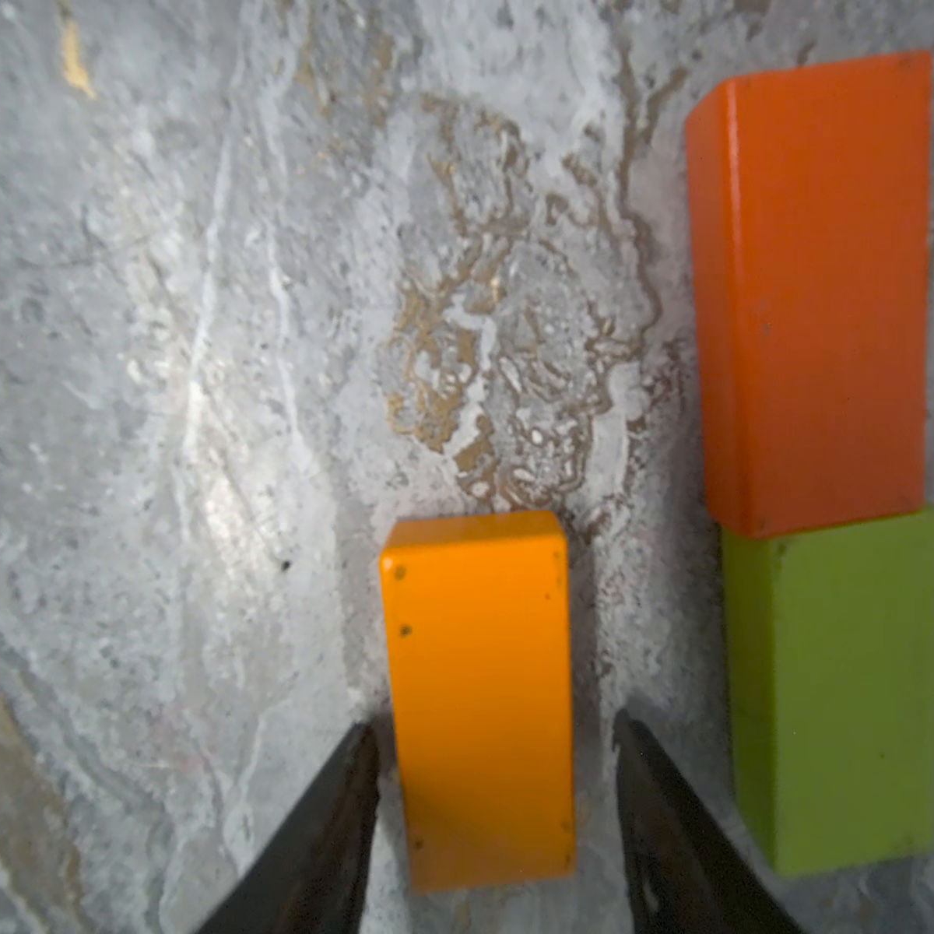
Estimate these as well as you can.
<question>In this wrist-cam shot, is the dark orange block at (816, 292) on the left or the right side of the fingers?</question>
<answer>right</answer>
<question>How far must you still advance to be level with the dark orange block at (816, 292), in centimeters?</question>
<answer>1.3 cm</answer>
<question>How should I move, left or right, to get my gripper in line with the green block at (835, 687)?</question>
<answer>right</answer>
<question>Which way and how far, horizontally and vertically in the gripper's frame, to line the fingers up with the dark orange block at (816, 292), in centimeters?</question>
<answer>4.4 cm right; 7.4 cm up</answer>
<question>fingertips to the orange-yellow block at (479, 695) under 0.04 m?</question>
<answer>yes</answer>
